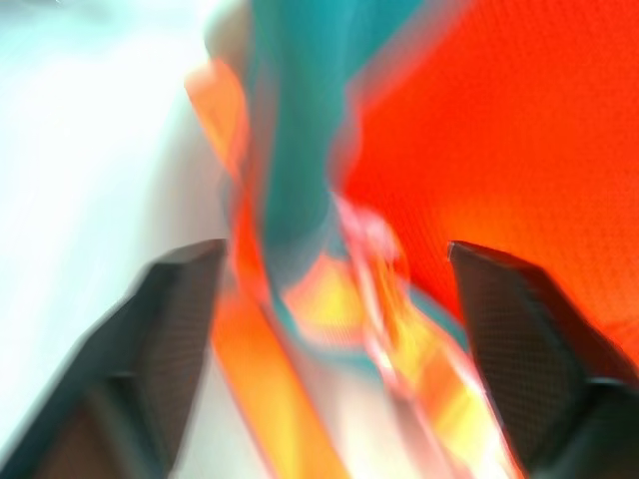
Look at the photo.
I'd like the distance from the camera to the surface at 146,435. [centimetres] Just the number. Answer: 6.3
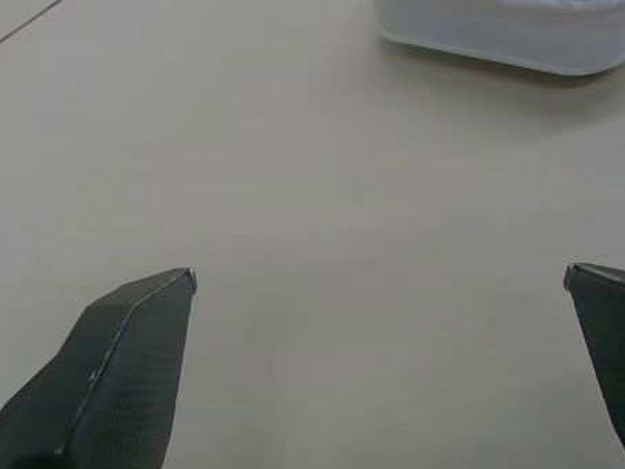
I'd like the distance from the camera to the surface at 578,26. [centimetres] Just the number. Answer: 13.4
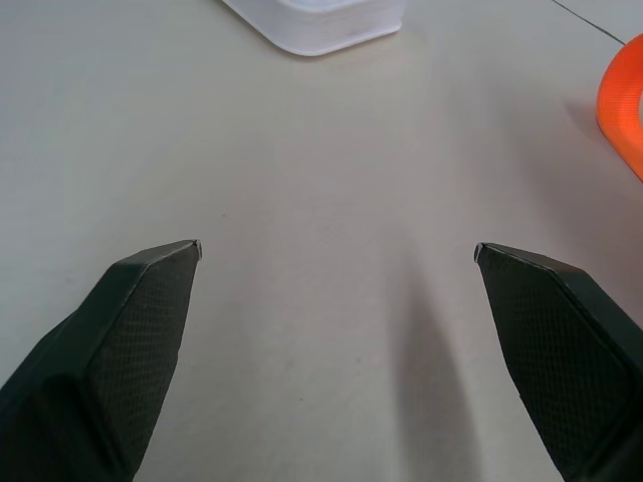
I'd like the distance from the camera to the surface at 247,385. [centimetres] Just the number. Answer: 10.5
